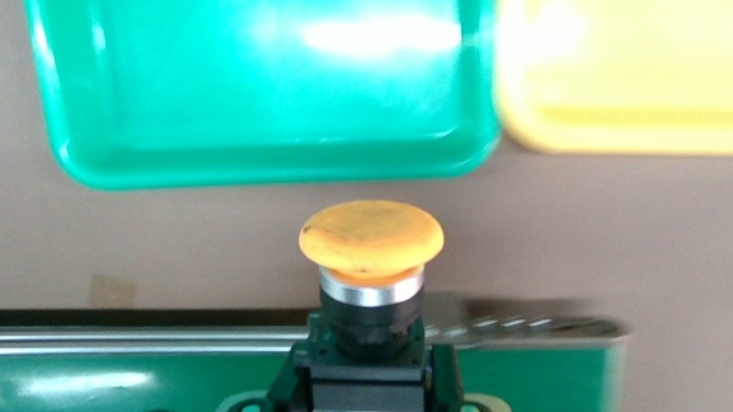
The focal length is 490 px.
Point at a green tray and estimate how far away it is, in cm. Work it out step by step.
Pixel: (250, 34)
Endpoints: (31, 38), (491, 35)
Size in pixels = √((491 − 31)² + (38 − 35)²) = 460 px
Physical size ≈ 25.0 cm
Distance from the camera = focal length × physical size / size in pixels = 490 × 25.0 / 460 = 26.6 cm
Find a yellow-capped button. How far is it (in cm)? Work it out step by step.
Pixel: (372, 243)
Endpoints: (300, 247), (442, 238)
Size in pixels = √((442 − 300)² + (247 − 238)²) = 142 px
Physical size ≈ 3.9 cm
Distance from the camera = focal length × physical size / size in pixels = 490 × 3.9 / 142 = 13.5 cm
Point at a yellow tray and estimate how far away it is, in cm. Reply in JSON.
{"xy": [654, 24], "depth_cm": 28.7}
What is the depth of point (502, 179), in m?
0.306
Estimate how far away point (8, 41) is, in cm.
28.7
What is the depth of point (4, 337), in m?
0.259
